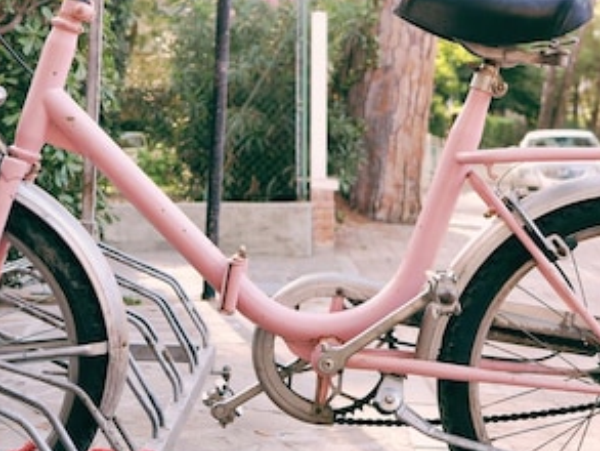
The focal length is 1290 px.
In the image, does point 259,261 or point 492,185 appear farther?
point 259,261

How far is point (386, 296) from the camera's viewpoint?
2995mm

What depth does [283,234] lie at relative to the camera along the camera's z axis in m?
10.7

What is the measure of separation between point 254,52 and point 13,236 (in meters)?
8.71

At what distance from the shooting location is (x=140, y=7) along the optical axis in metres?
11.5

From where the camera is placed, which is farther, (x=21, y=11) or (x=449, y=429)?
(x=21, y=11)

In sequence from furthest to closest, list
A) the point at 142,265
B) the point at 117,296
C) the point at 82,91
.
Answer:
the point at 82,91 > the point at 142,265 > the point at 117,296

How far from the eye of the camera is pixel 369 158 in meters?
14.9

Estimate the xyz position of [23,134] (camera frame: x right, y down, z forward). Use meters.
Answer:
(-0.63, -0.21, 2.94)

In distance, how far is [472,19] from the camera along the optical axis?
2792mm

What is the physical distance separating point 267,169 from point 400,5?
862 centimetres

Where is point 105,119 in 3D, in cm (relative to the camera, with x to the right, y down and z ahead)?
(-118, -64, 777)

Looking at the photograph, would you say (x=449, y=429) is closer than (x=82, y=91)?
Yes

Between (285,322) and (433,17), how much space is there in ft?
2.54

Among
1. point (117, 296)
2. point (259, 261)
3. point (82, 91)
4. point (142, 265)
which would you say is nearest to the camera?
point (117, 296)

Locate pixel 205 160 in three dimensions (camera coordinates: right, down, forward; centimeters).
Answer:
(-83, -57, 1137)

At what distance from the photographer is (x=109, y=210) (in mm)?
8479

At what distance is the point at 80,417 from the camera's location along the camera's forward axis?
290 centimetres

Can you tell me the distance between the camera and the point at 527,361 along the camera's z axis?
9.69 feet

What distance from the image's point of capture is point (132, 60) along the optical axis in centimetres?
1149

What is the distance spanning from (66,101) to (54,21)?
203mm

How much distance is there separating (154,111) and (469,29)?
29.6 feet

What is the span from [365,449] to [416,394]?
2.92ft
